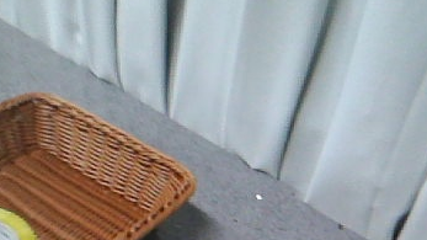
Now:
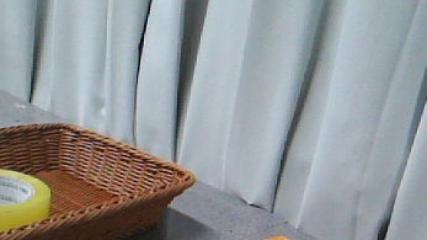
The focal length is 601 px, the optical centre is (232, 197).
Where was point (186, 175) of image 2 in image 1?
[185, 180]
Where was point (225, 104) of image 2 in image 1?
[224, 59]
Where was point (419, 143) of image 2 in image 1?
out of view
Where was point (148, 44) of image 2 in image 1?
out of view
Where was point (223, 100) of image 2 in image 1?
[221, 55]
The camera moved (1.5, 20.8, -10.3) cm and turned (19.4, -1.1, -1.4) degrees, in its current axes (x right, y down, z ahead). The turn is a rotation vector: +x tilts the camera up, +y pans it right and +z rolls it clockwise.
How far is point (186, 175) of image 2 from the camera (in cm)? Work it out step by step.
Match in image 1: (185, 180)
Lens distortion: small
Without the rotation = (185, 180) rotated by (-19.4, 1.1, 1.4) degrees = (193, 388)
Disparity in y = 388 - 175 = 213 px
Pixels from centre = 388 - 197 = 191 px
Depth = (focal length · move down - pixels from centre · move ahead) / disparity = (601 · 20.8 - 191 · (-10.3)) / 213 = (12500.8 - (-1967.3)) / 213 = 14468.1 / 213 = 67.9 cm
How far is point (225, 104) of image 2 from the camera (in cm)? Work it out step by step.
Match in image 1: (224, 59)
Lens distortion: small
Without the rotation = (224, 59) rotated by (-19.4, 1.1, 1.4) degrees = (237, 265)
Disparity in y = 265 - 104 = 161 px
Pixels from centre = 265 - 197 = 68 px
Depth = (focal length · move down - pixels from centre · move ahead) / disparity = (601 · 20.8 - 68 · (-10.3)) / 161 = (12500.8 - (-700.4)) / 161 = 13201.2 / 161 = 82.0 cm
